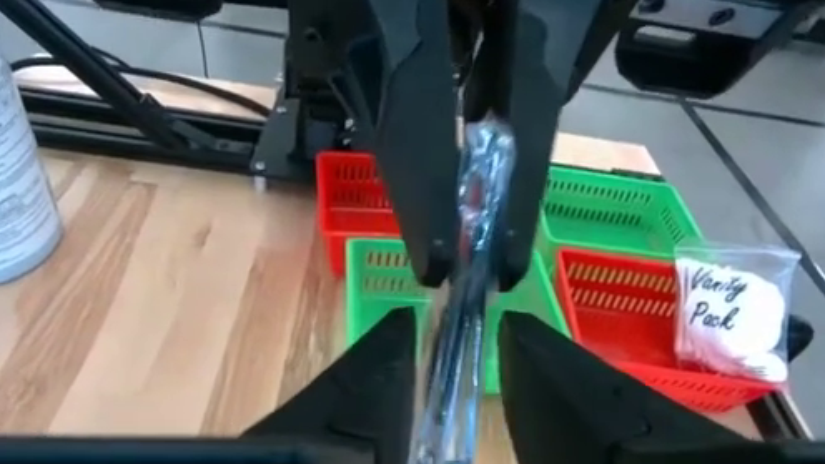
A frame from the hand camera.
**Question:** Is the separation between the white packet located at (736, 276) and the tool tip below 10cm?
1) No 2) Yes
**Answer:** 1) No

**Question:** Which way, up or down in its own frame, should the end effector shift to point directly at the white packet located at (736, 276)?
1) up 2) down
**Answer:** 2) down

